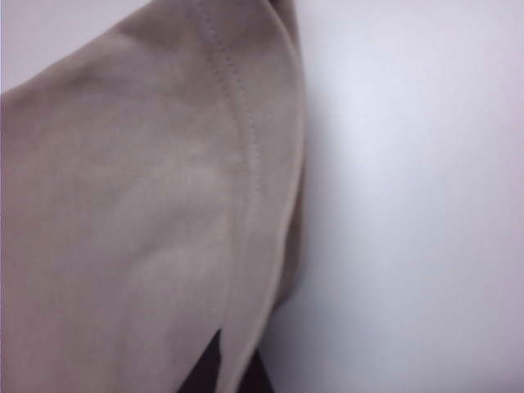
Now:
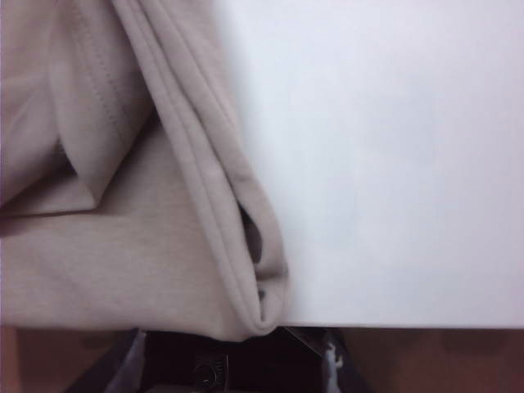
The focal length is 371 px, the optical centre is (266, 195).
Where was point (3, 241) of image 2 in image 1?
out of view
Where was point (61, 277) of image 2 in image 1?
out of view
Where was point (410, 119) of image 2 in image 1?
out of view
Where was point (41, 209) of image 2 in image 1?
out of view
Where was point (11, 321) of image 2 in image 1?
out of view
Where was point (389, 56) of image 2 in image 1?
out of view
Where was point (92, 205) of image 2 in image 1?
out of view
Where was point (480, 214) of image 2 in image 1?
out of view
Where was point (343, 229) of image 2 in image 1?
out of view
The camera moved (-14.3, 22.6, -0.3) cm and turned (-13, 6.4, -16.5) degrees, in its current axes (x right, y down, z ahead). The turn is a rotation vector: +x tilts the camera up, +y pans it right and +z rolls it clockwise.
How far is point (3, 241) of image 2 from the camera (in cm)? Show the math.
Same point in image 1: out of view, so can't triangulate
Depth by eye ≈ 16.1 cm
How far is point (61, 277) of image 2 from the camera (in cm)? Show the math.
Same point in image 1: out of view, so can't triangulate
Depth by eye ≈ 15.2 cm
